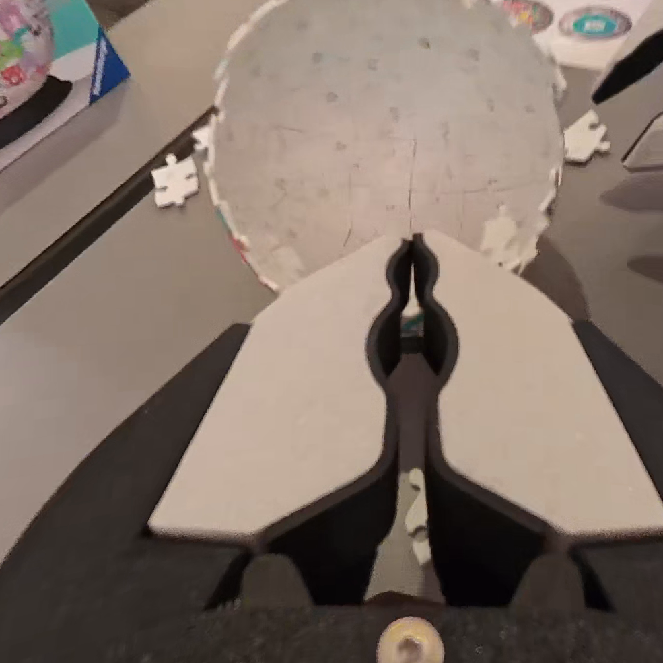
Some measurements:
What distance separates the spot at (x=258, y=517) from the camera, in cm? 6.9 centimetres
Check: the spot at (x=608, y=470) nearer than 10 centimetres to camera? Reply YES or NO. YES
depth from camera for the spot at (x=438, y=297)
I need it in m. 0.100 metres
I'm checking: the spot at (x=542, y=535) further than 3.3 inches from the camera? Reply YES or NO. NO
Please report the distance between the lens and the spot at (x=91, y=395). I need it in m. 0.267 metres
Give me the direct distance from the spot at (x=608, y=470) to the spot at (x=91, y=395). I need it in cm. 24.3 centimetres
